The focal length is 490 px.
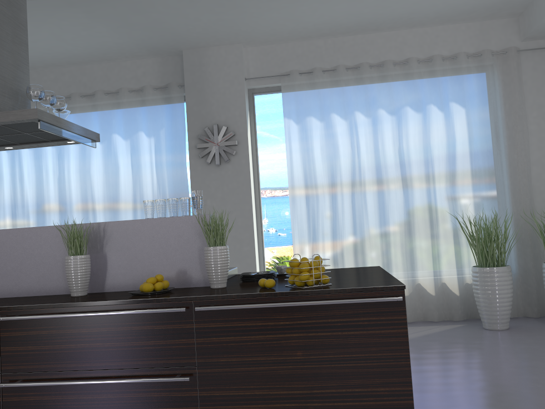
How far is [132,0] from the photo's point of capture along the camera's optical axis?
4796 millimetres

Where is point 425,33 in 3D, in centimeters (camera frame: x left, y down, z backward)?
(-184, -206, -597)

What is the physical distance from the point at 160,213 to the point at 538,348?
3454 mm

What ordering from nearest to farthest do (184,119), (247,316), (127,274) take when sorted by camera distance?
(247,316), (127,274), (184,119)

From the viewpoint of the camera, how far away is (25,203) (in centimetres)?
640

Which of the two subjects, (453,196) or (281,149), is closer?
(453,196)

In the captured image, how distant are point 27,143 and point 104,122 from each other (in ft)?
7.29

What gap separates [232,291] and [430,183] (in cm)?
381

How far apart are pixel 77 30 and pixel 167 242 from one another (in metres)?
3.46

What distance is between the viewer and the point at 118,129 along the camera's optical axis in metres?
6.29

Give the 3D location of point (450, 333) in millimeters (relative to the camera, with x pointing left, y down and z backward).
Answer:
(-1845, 1330, -5110)

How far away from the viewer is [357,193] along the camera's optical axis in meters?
5.90

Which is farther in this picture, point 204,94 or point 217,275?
point 204,94

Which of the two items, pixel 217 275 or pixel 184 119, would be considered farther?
pixel 184 119

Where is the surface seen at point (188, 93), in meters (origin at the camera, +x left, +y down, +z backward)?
(1.04, -1.38, -6.11)

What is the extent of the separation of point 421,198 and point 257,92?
241cm

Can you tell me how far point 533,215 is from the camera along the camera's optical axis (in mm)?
5663

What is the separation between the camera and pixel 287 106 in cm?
606

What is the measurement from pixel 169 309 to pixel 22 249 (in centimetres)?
131

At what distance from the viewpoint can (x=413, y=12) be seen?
5519mm

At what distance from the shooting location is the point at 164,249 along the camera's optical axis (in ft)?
10.2

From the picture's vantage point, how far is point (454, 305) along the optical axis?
5679 mm

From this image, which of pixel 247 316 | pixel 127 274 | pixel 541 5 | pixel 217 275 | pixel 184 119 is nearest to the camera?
pixel 247 316
